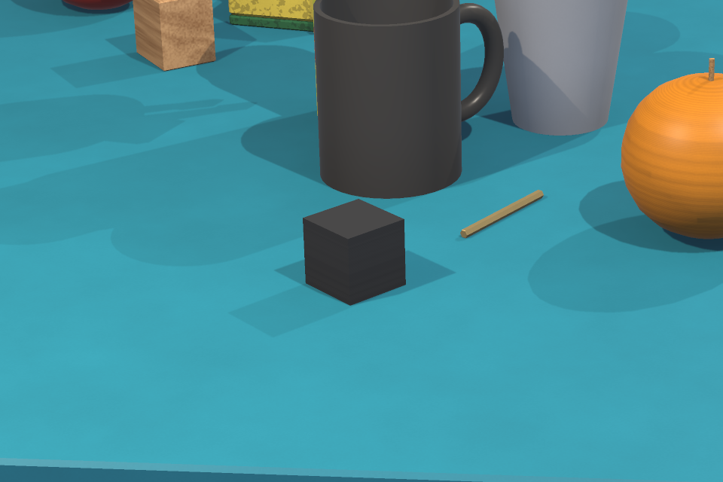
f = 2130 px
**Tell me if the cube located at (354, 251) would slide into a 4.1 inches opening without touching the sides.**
yes

